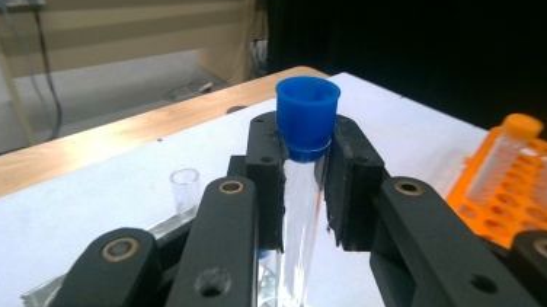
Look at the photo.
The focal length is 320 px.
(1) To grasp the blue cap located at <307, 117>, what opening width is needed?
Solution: Maybe 1.7 centimeters.
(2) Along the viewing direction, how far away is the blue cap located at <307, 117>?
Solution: The depth is 8.9 centimeters.
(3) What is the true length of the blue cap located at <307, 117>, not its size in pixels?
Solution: 2.7 centimeters or so.
